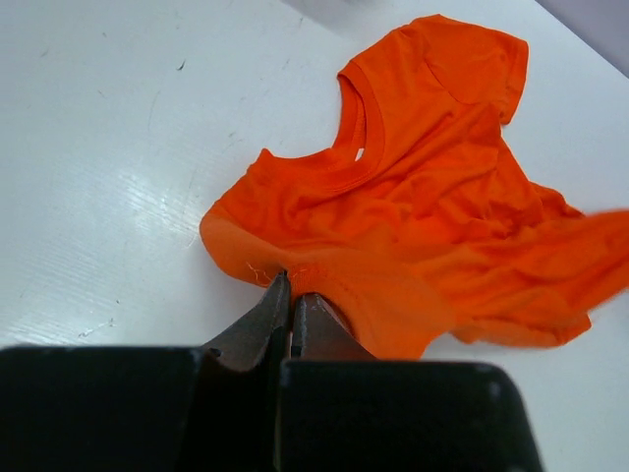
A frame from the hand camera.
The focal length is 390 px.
### does the surface at x=450, y=137 sit further than 30 centimeters away from the lens
Yes.

### The surface at x=334, y=42 vs the surface at x=147, y=243, which is nearer the lens?
surface at x=147, y=243

### What's the depth of the surface at x=332, y=158 in this frame in centimeters? Leave out the unit.
39.2

